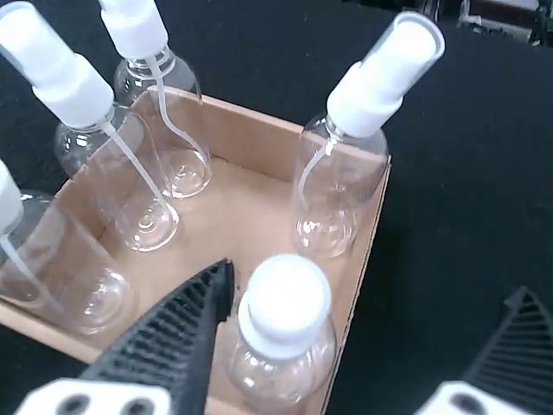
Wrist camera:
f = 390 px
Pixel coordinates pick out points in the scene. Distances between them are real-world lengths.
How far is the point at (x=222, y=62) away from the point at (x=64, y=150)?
16.6 centimetres
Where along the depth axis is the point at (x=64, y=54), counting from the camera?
13.7 centimetres
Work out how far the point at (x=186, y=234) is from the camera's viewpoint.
23.8 centimetres
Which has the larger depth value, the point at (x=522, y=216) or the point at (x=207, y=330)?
the point at (x=522, y=216)
